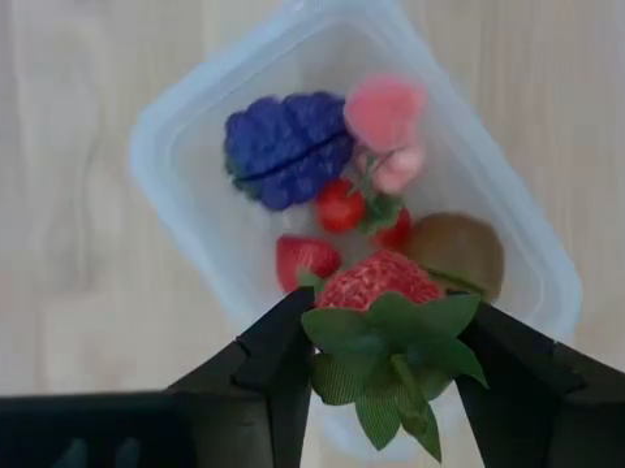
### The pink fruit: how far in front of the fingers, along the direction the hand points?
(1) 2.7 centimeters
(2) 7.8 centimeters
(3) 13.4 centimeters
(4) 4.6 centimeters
2

